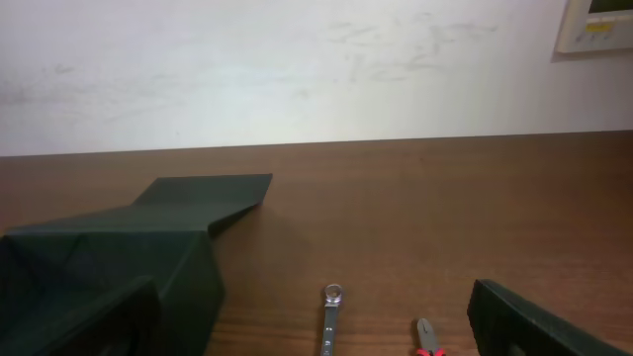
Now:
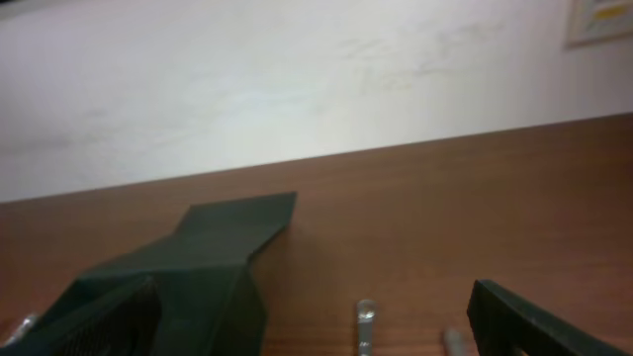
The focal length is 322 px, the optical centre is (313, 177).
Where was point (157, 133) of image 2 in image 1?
[129, 100]
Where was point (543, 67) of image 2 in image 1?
[531, 76]
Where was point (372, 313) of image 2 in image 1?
[339, 299]
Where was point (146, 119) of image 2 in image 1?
[119, 83]
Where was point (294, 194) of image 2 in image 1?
[270, 175]
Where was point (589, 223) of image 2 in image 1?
[567, 227]
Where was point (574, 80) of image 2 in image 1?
[558, 92]
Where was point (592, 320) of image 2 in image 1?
[568, 319]
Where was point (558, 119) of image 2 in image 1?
[539, 130]
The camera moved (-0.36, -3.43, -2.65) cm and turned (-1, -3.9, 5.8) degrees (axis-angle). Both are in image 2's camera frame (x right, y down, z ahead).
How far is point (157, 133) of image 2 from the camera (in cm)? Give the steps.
In image 1: (129, 100)
Lens distortion: small
With the camera's turn undone = (129, 100) rotated by (1, 3.9, -5.8) degrees = (150, 114)
Disparity in y = 114 − 133 = -19 px
Pixels from centre = 114 − 177 = -63 px
Depth = (focal length × move down − pixels from centre × move ahead) / disparity = (322 × (-3.43) − (-63) × (-2.65)) / (-19) = (-1104.46 − 166.95) / (-19) = -1271.41 / (-19) = 66.9 cm
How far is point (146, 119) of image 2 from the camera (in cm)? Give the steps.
In image 1: (119, 83)
Lens distortion: small
With the camera's turn undone = (119, 83) rotated by (1, 3.9, -5.8) degrees = (139, 99)
Disparity in y = 99 − 119 = -20 px
Pixels from centre = 99 − 177 = -78 px
Depth = (focal length × move down − pixels from centre × move ahead) / disparity = (322 × (-3.43) − (-78) × (-2.65)) / (-20) = (-1104.46 − 206.7) / (-20) = -1311.16 / (-20) = 65.6 cm
